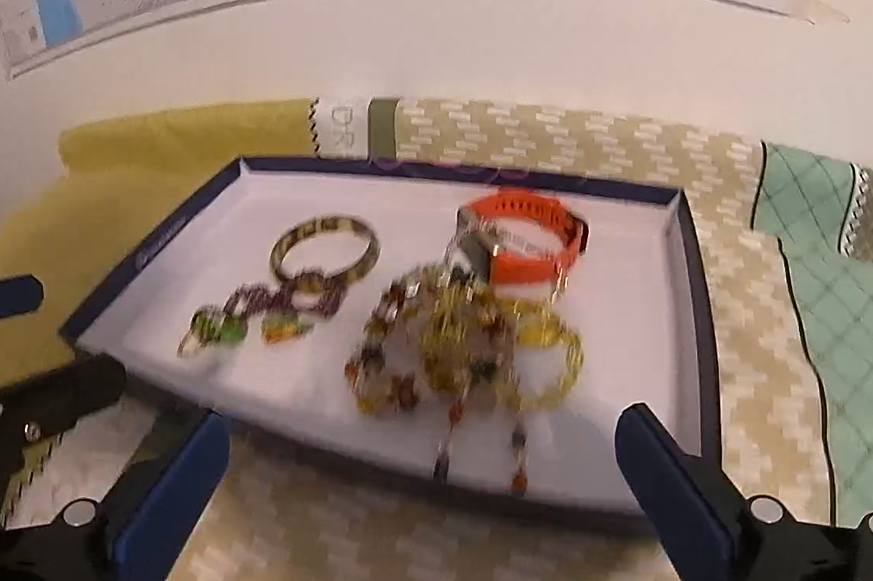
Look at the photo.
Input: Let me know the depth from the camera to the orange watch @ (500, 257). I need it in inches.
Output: 9 inches
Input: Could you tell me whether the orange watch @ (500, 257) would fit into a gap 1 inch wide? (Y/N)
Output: N
